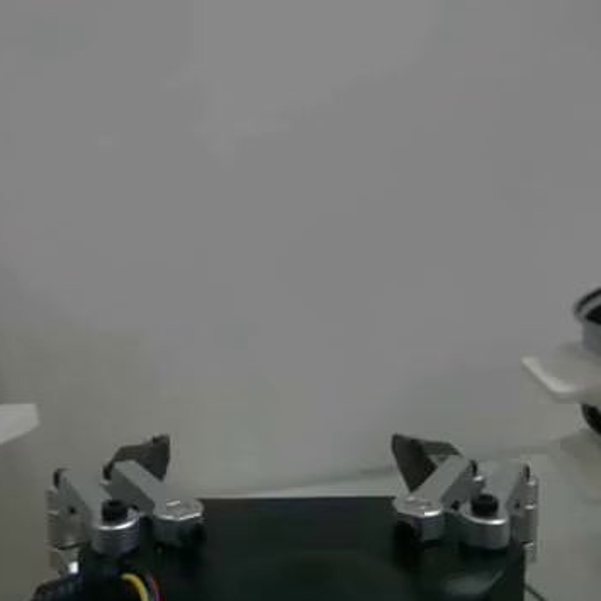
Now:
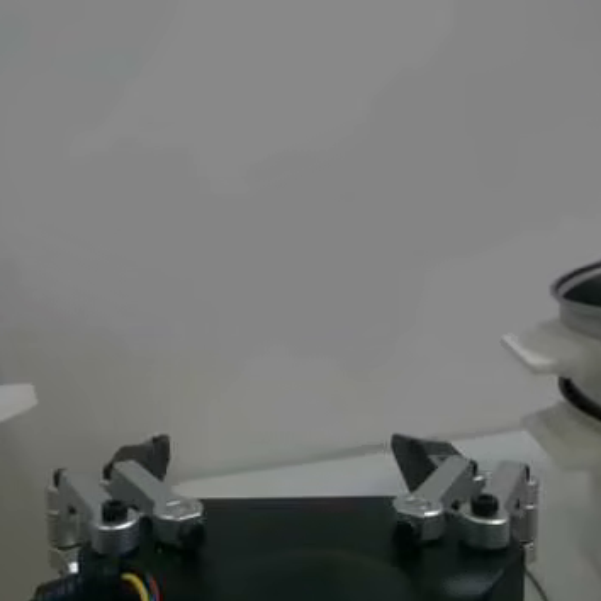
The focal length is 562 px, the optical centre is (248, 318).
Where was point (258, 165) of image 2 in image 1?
[269, 180]
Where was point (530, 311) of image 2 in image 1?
[551, 331]
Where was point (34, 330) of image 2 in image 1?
[42, 346]
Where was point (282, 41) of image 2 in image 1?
[293, 55]
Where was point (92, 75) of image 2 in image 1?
[101, 90]
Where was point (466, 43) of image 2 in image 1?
[480, 56]
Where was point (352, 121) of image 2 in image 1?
[364, 135]
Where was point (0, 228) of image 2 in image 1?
[9, 243]
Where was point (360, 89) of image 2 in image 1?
[372, 103]
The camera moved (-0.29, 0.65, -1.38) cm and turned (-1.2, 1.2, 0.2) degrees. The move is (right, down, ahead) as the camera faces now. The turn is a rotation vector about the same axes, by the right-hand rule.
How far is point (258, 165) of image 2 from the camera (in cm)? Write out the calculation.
Match in image 1: (269, 180)
Lens distortion: small
Corrected for the turn = (269, 180) rotated by (1.2, -1.2, -0.2) degrees = (257, 167)
Disparity in y = 167 - 165 = 2 px, too small to triangulate
Depth ≈ 67.6 cm
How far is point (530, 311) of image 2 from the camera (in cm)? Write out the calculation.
Match in image 1: (551, 331)
Lens distortion: small
Corrected for the turn = (551, 331) rotated by (1.2, -1.2, -0.2) degrees = (536, 318)
Disparity in y = 318 - 311 = 7 px, too small to triangulate
Depth ≈ 65.3 cm
